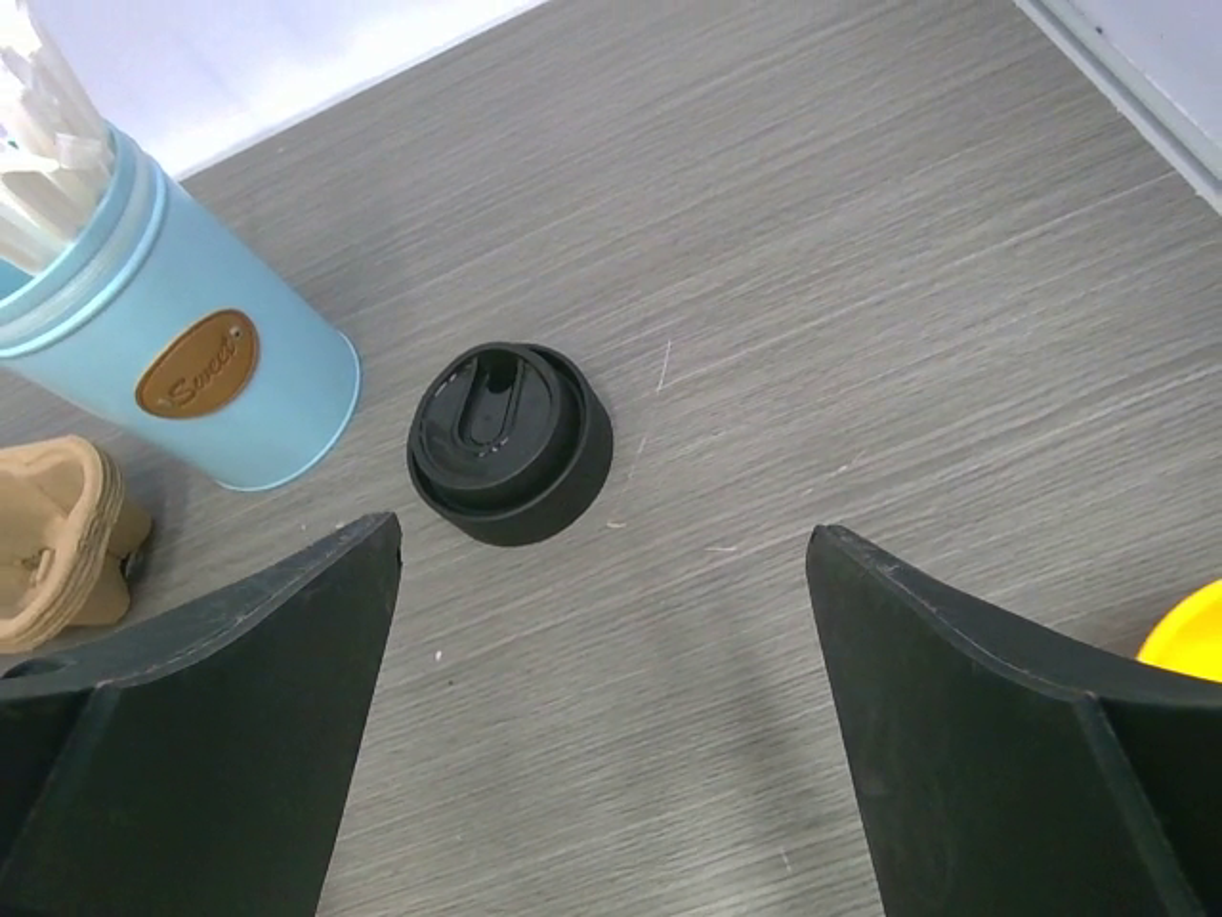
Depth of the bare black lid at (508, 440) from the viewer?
The bare black lid at (508, 440) sits about 310 mm away.

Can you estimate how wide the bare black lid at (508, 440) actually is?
Roughly 85 mm.

